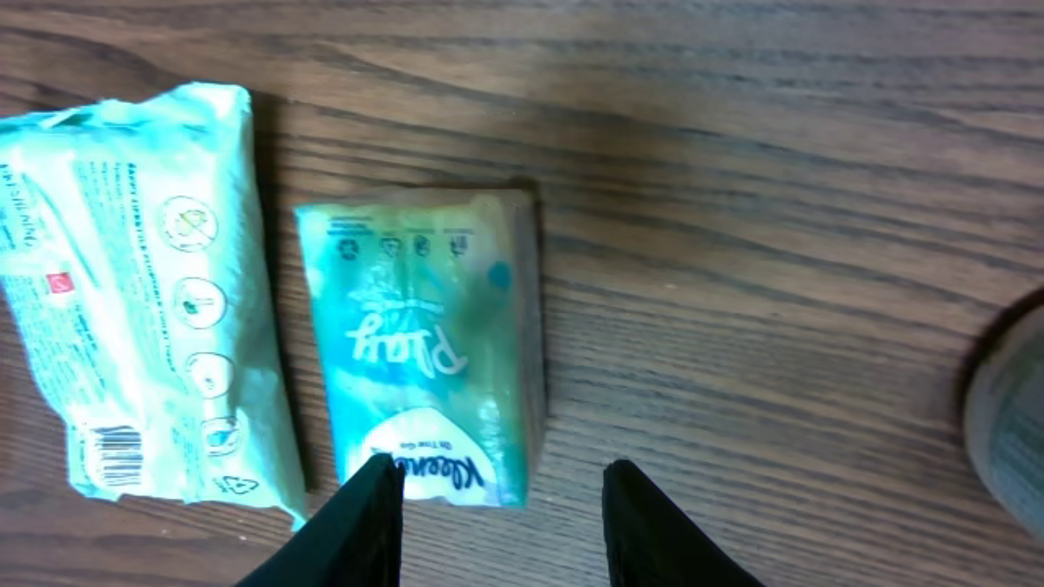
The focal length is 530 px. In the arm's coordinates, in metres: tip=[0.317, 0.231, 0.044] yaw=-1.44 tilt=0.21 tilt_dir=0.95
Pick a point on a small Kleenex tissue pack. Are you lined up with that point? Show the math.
Small Kleenex tissue pack: at (418, 253)
Spot straight below the gripper: (536, 406)
Gap right in the image: about -0.024 m
Gap up in the image: about 0.037 m
Image right, in the arm's axes = (cos(yaw), sin(yaw)) = (cos(-1.44), sin(-1.44)) = (0.130, -0.991)
Image up, in the arm's axes = (-sin(yaw), cos(yaw)) = (0.991, 0.130)
Move = gap right * image right + gap up * image up = -0.024 * (0.130, -0.991) + 0.037 * (0.991, 0.130) = (0.034, 0.029) m
Target = tip + move = (0.317, 0.231) + (0.034, 0.029) = (0.351, 0.260) m
Length of the move = sqrt(0.034^2 + 0.029^2) = 0.045 m
Lined up (within 0.02 m)? 0.045 >= 0.02, so no
